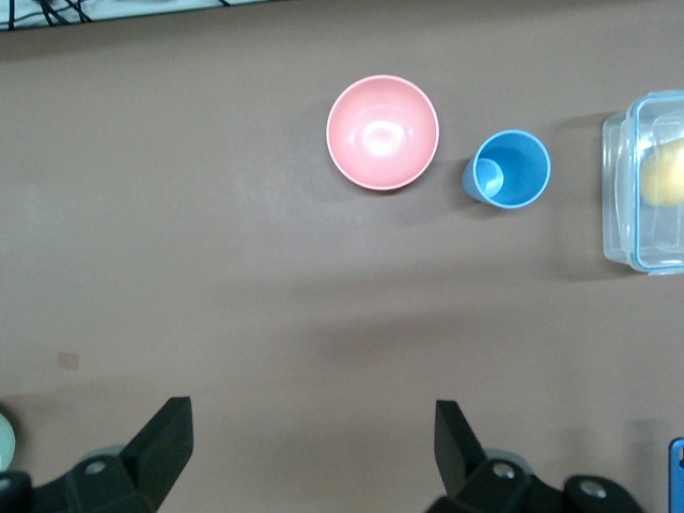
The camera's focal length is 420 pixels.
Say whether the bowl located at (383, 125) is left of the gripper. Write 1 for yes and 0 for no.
0

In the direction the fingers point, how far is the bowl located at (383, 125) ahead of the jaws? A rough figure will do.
Roughly 15 inches.

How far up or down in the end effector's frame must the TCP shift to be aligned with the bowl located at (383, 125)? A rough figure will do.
Up: 7 inches.

